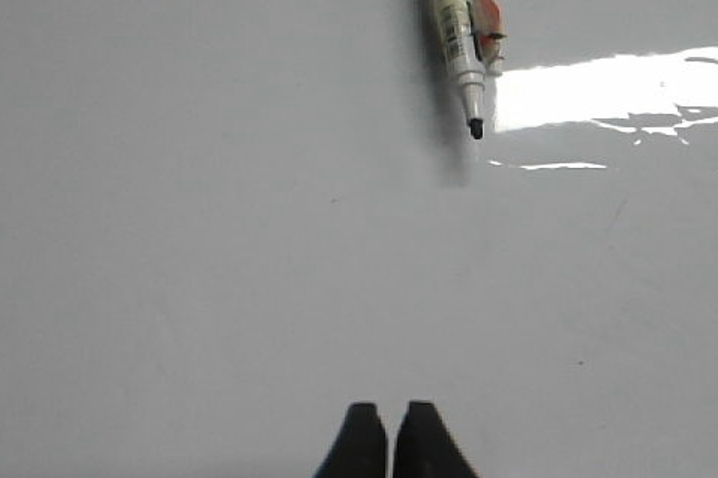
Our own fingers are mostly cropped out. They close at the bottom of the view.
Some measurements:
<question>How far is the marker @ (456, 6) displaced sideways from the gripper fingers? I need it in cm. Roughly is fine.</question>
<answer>3cm to the right</answer>
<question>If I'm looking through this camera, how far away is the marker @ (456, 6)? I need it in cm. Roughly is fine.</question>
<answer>30cm</answer>
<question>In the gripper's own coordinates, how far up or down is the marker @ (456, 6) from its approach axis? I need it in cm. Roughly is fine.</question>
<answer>6cm up</answer>
